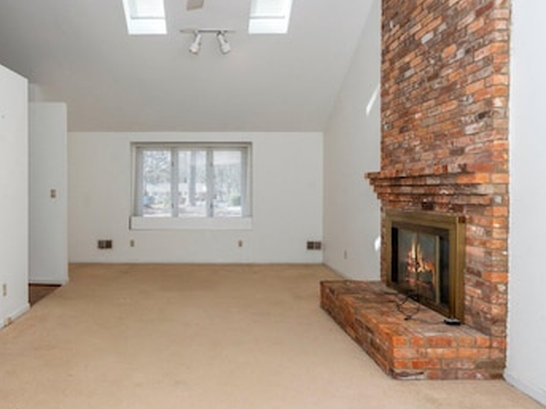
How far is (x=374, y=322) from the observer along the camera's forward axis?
10.8 ft

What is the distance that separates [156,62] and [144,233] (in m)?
2.63

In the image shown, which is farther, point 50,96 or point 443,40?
point 50,96

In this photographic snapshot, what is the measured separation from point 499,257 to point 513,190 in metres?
0.40

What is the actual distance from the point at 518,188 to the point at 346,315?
1.58 metres

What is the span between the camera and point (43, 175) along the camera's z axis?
5201mm

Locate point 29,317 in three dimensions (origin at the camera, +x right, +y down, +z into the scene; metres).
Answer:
(-2.19, 1.02, 3.95)

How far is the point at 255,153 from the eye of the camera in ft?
23.5

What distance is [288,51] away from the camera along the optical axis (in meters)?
5.73

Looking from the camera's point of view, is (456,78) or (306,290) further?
(306,290)

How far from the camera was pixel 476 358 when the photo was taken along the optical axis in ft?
10.0

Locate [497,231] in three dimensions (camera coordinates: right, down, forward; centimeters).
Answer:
(131, 16, 304)

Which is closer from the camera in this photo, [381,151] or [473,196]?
[473,196]

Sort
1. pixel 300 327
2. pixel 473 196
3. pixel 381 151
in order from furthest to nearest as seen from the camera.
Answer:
1. pixel 381 151
2. pixel 300 327
3. pixel 473 196

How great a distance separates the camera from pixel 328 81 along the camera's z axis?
6234 millimetres

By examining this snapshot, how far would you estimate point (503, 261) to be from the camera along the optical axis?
120 inches

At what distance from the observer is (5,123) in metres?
3.63

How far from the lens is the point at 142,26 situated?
527cm

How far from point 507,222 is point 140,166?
539 centimetres

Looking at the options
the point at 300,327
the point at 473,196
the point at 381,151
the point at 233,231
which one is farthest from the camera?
the point at 233,231

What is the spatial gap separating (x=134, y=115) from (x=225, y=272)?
8.50 ft

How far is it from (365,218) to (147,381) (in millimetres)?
3306

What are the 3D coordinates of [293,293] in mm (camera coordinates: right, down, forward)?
(193, 970, 5243)
